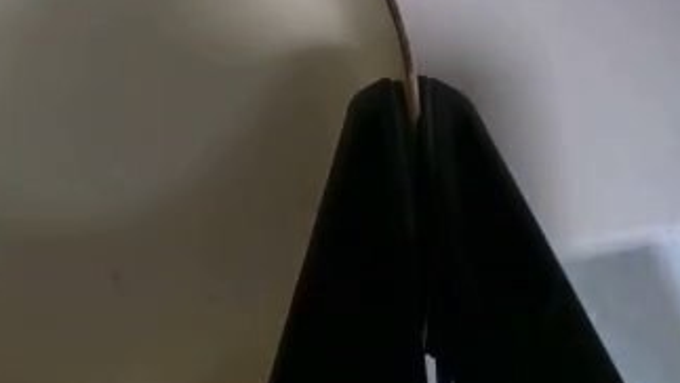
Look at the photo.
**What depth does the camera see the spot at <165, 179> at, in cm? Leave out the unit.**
17.1

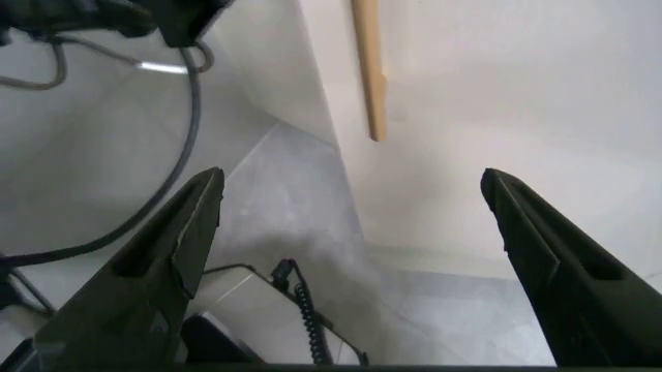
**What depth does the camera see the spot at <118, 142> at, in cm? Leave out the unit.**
65.0

